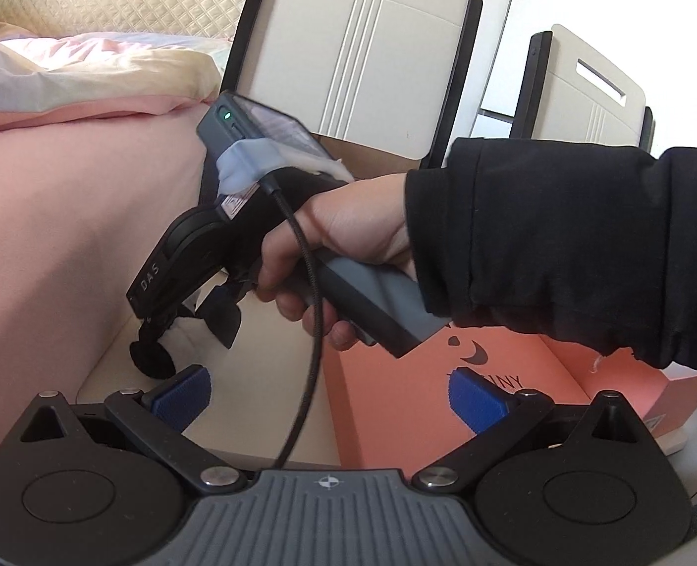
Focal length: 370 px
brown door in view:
0
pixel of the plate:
not in the image
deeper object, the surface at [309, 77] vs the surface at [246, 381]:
the surface at [309, 77]
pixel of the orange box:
[432, 385]
